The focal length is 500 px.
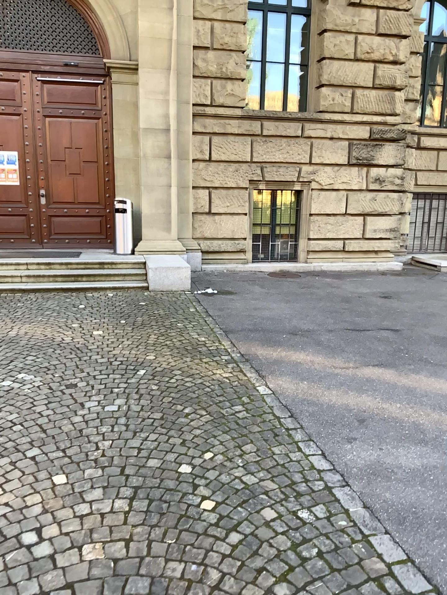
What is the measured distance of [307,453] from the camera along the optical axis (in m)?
3.15

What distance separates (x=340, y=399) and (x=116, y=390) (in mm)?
1801

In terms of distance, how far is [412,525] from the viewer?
249cm

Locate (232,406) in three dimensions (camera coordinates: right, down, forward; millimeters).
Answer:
(79, 891, 3803)

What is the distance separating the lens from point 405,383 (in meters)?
4.27

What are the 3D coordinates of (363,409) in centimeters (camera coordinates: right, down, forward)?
(107, 90, 378)

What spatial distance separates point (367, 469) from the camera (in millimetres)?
2973

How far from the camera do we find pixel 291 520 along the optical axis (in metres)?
2.51

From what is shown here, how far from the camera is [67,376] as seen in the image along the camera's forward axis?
427 cm

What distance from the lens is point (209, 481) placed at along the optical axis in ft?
9.32

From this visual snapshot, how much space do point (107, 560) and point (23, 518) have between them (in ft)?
1.84

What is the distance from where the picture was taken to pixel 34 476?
9.35 feet

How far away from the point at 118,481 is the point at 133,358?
199 cm

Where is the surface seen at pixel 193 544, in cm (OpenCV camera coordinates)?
(-14, 120, 234)

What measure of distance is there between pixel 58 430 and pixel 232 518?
4.82 feet

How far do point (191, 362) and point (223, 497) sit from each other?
2.04m

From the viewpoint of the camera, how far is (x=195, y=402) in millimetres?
3869
